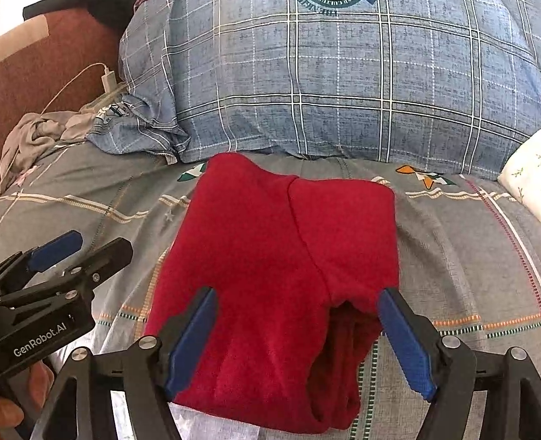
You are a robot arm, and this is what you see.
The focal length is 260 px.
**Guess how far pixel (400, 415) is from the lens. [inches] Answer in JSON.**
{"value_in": 5.3}

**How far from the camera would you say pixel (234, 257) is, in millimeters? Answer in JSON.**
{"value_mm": 205}

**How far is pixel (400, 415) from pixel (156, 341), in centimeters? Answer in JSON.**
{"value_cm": 17.9}

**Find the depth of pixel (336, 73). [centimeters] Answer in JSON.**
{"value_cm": 36.0}

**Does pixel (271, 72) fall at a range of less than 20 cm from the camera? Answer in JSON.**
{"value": false}

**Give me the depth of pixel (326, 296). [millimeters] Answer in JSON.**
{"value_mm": 160}

